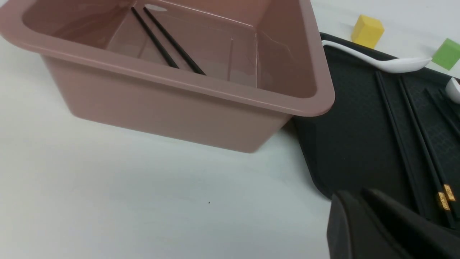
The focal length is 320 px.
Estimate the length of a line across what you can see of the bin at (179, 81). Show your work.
Real size ≈ 20.3 cm
Opposite edges: (51, 76), (330, 76)
Apparent size = 330 - 51 = 279 px
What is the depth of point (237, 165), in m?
0.29
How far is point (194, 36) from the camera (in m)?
0.41
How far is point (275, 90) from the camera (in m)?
0.33
